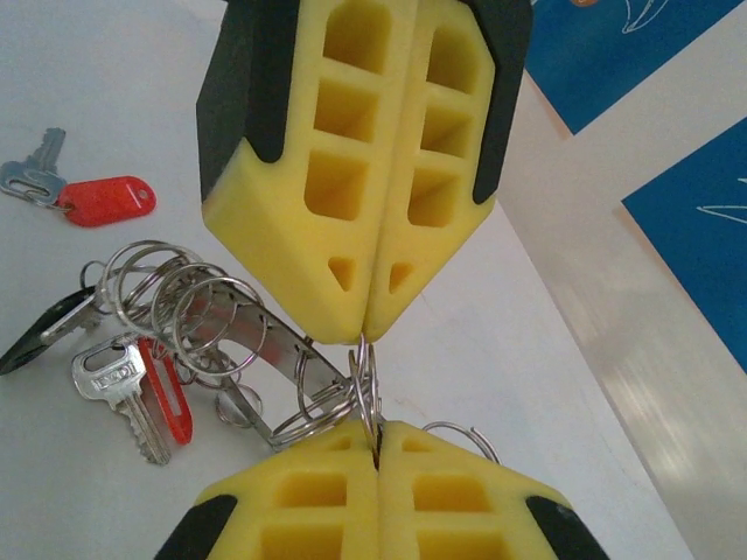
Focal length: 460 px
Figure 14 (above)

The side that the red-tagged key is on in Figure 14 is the left.
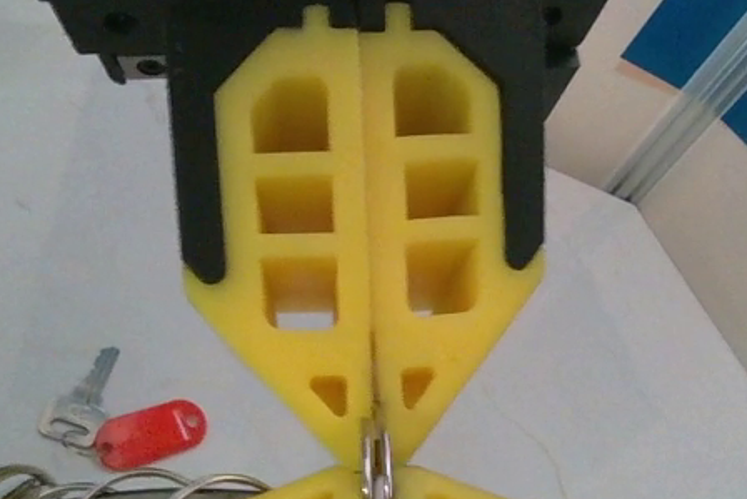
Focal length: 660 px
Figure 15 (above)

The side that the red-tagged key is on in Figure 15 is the left.
